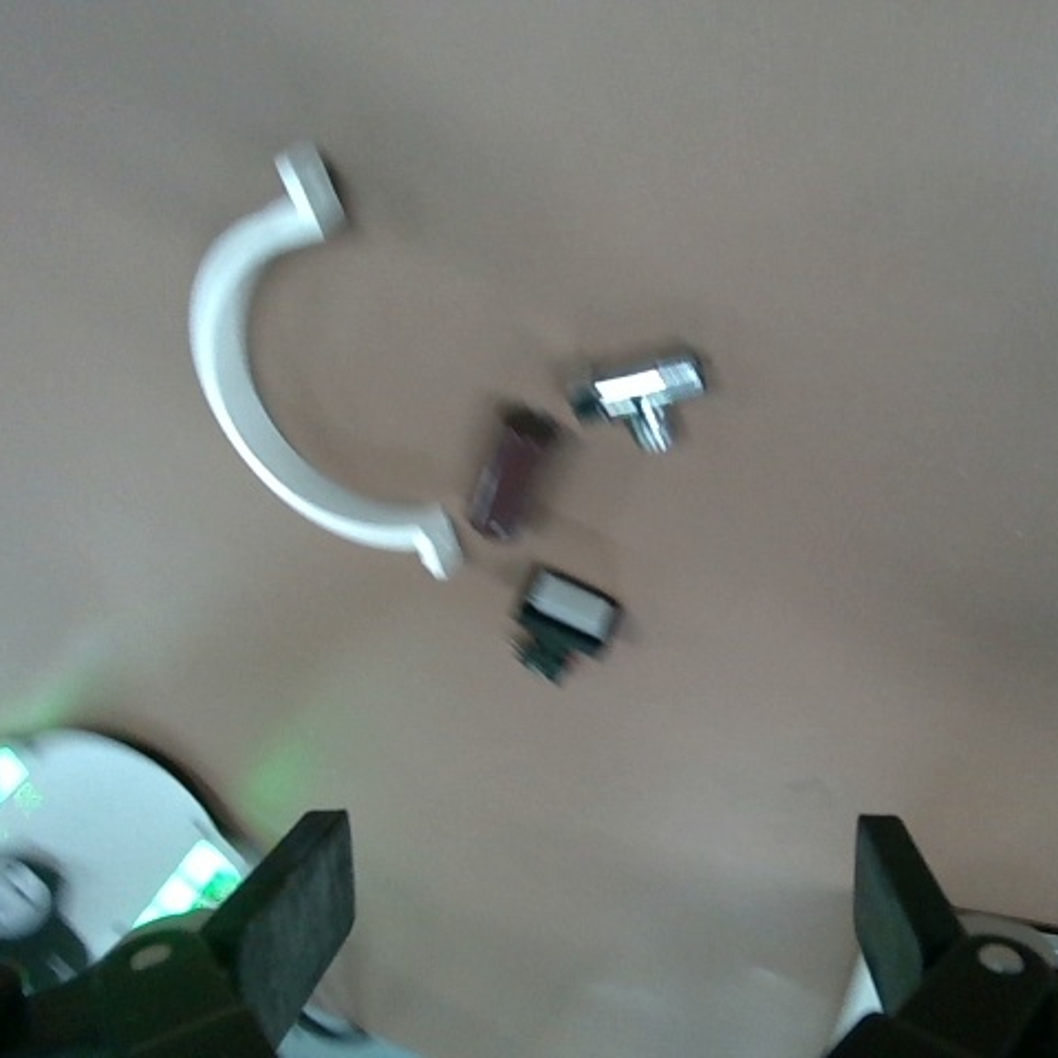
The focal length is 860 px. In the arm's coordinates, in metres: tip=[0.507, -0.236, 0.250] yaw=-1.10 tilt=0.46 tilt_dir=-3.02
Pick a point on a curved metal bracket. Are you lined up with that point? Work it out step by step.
Curved metal bracket: pixel (294, 221)
Going straight down, the gripper lands at: (726, 394)
Error right in the image ≈ -0.182 m
Error up in the image ≈ 0.076 m
Image right, in the arm's axes = (cos(yaw), sin(yaw)) = (cos(-1.10), sin(-1.10)) = (0.454, -0.891)
Image up, in the arm's axes = (-sin(yaw), cos(yaw)) = (0.891, 0.454)
Move = error right × image right + error up × image up = -0.182 × (0.454, -0.891) + 0.076 × (0.891, 0.454) = (-0.015, 0.197) m
Goal = tip + move = (0.507, -0.236) + (-0.015, 0.197) = (0.492, -0.039) m
Distance to move = √((-0.015)² + 0.197²) = 0.198 m
Lined up (within 0.02 m)? 0.198 ≥ 0.02, so no
